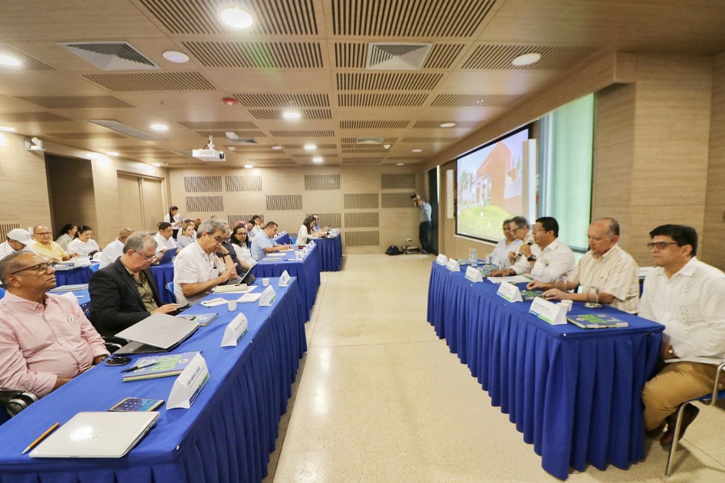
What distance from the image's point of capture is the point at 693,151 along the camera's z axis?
118 inches

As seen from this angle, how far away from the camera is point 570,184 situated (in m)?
4.19

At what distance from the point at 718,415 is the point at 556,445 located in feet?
5.02

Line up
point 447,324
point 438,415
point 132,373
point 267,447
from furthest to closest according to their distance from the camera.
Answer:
point 447,324 > point 438,415 > point 267,447 > point 132,373

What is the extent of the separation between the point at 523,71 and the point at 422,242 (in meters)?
7.73

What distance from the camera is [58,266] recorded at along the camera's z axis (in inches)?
179

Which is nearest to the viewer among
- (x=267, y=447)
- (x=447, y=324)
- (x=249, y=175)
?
(x=267, y=447)

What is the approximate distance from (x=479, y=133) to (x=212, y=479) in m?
6.24

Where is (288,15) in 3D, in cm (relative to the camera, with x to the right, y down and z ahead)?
(-51, -157, 223)

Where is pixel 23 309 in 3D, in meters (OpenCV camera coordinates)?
(-1.71, 0.34, 1.62)

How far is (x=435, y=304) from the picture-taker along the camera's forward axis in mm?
3979

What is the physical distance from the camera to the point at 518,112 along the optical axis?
454 centimetres

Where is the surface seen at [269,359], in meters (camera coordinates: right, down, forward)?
(-0.62, 0.78, 2.13)

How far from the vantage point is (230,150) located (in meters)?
7.39

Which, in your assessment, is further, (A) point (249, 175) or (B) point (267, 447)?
(A) point (249, 175)

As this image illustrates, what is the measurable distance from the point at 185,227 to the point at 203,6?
5430mm

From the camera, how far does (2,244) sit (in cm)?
451

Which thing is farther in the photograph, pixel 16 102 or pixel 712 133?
pixel 16 102

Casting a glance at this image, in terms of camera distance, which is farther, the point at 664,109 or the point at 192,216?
the point at 192,216

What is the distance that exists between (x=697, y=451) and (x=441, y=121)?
466 centimetres

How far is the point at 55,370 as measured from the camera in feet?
5.44

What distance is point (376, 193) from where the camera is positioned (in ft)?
35.3

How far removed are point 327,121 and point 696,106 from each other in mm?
4226
